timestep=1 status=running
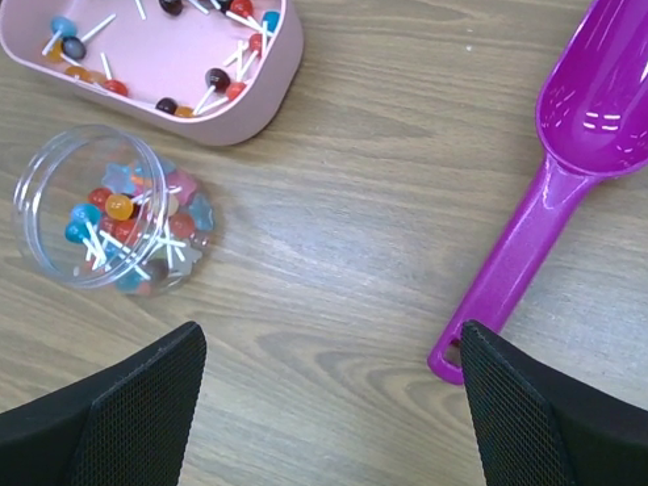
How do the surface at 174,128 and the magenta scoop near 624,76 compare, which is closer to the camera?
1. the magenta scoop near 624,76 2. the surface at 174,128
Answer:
1. the magenta scoop near 624,76
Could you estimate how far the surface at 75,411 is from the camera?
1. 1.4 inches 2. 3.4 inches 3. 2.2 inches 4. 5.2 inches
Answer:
2. 3.4 inches
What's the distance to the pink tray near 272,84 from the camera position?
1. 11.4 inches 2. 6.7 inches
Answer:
1. 11.4 inches
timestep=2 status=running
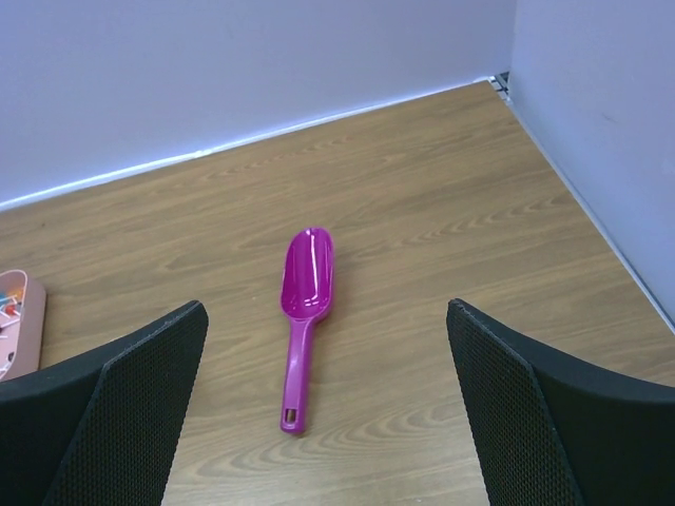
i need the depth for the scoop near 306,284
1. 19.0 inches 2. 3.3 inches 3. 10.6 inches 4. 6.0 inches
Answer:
1. 19.0 inches
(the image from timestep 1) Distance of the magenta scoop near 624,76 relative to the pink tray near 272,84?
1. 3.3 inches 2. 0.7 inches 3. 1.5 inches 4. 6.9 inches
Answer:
4. 6.9 inches
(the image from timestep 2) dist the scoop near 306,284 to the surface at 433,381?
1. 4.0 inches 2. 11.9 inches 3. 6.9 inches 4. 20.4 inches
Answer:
3. 6.9 inches
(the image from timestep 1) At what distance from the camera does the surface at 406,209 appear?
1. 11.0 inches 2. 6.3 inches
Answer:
1. 11.0 inches
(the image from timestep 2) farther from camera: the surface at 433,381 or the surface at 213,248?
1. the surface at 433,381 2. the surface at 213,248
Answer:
2. the surface at 213,248
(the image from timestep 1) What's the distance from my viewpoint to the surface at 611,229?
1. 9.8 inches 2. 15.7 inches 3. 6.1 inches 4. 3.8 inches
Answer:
1. 9.8 inches
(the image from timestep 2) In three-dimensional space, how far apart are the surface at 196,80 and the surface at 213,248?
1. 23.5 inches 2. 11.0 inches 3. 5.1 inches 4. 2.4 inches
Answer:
2. 11.0 inches
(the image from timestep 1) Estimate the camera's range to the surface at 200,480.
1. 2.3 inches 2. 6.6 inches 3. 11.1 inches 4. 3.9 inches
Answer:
3. 11.1 inches
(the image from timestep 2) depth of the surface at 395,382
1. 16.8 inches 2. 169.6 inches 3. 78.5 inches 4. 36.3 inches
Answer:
1. 16.8 inches
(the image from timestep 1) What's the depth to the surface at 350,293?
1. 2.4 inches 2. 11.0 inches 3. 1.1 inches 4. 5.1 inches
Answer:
2. 11.0 inches
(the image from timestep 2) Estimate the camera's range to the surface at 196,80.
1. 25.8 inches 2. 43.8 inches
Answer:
1. 25.8 inches
